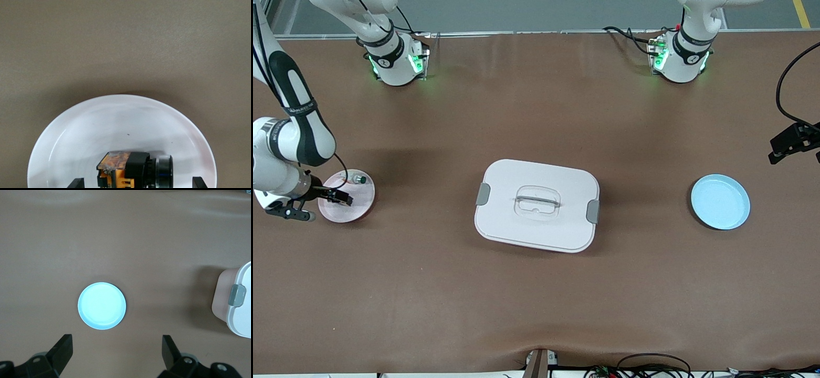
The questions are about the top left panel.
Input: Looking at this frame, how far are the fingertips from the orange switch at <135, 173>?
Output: 0.4 inches.
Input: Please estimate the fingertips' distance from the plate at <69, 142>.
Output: 3.1 inches.
